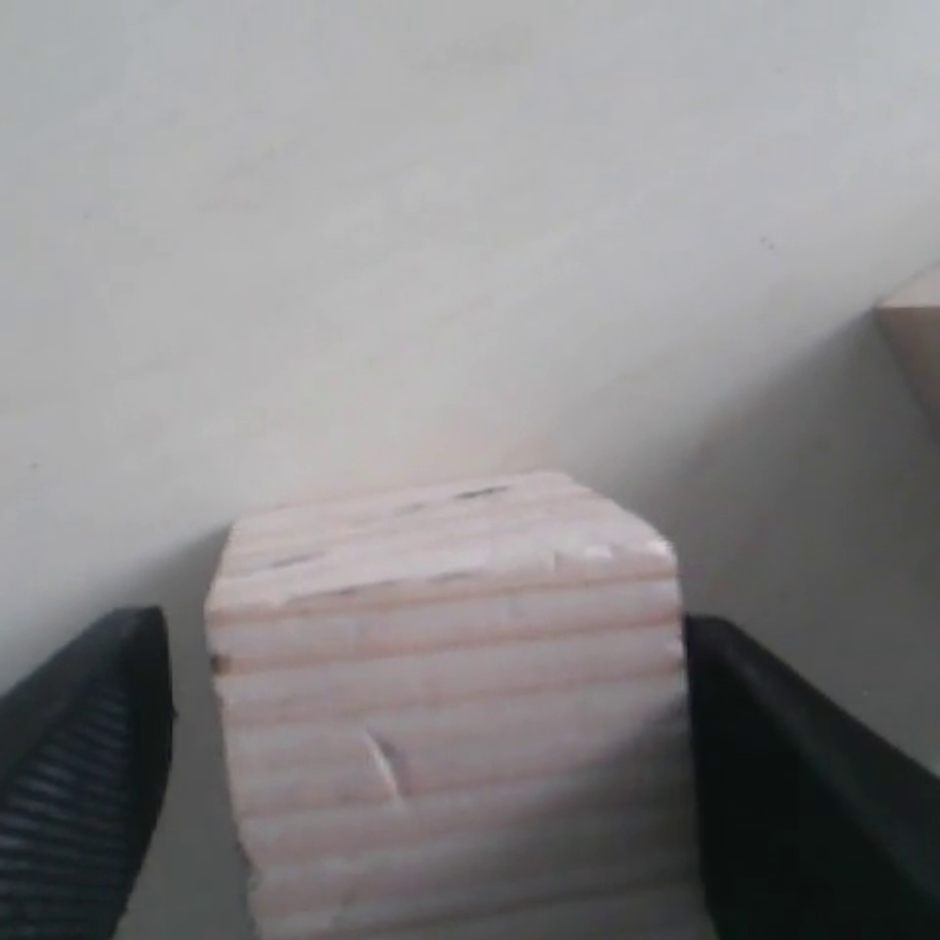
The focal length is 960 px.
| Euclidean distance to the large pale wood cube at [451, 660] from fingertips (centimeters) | 2.0 |
